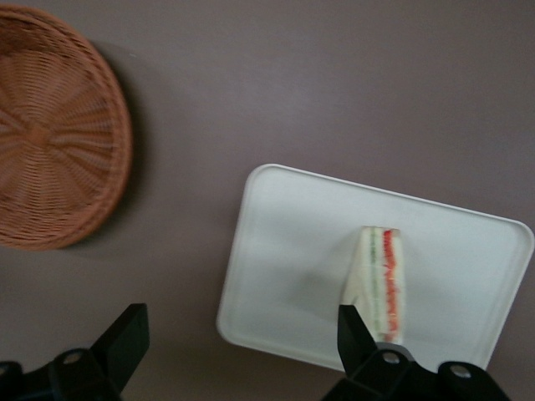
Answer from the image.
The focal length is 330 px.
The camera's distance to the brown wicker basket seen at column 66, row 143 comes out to 0.433 m.
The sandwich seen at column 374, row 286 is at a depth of 0.383 m.
